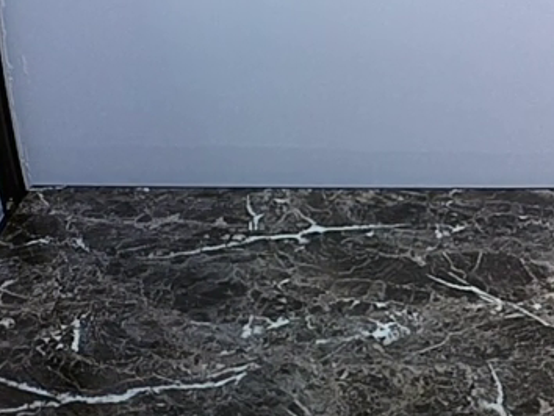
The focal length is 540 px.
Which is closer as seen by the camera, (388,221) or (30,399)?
(30,399)

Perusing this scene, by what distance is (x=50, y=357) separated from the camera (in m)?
0.412

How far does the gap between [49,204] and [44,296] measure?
16.8cm

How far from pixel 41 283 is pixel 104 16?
11.86 inches

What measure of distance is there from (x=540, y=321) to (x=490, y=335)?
5.8cm

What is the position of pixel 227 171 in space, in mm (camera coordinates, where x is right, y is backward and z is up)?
(-62, -672, 46)

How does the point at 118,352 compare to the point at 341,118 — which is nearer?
the point at 118,352

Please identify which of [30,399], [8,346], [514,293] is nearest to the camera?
[30,399]

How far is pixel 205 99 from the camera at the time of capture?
621mm

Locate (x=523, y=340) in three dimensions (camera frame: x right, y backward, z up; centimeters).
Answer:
(21.8, -43.6, -12.1)

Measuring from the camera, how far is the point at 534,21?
57.4 cm

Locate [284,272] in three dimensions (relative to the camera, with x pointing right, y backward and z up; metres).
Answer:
(0.007, -0.518, -0.063)

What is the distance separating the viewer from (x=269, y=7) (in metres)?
0.565

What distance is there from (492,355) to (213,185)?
403 millimetres

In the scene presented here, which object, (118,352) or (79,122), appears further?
(79,122)

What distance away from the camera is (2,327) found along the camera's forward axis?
436 millimetres

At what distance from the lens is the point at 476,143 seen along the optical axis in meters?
0.661

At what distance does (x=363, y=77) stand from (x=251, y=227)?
0.219 m

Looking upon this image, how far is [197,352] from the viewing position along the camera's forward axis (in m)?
0.427

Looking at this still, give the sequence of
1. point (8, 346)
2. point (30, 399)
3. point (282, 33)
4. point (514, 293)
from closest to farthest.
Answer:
point (30, 399) → point (8, 346) → point (514, 293) → point (282, 33)

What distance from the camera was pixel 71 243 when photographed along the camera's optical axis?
21.49 inches

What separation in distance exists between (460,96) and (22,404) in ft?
1.891

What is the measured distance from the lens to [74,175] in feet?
2.195
